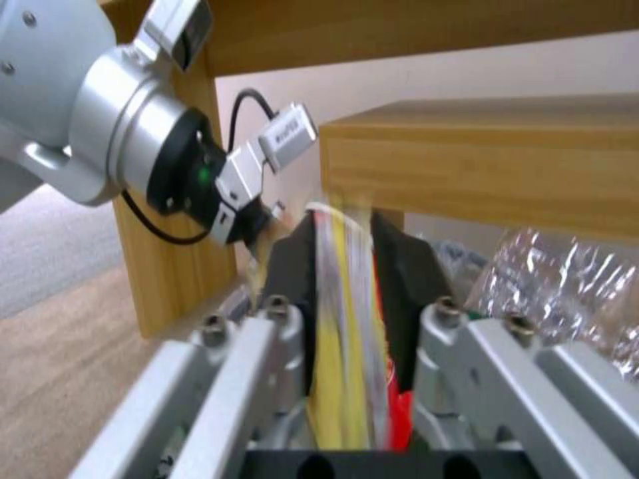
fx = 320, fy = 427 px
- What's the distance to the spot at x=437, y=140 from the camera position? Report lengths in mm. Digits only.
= 435
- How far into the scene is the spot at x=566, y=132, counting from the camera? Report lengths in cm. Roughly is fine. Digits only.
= 36
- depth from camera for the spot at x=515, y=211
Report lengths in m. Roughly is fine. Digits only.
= 0.40
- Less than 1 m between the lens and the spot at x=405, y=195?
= Yes.
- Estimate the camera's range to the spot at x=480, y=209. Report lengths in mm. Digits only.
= 423
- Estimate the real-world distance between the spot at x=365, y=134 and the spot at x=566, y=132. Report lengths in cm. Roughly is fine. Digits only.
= 24
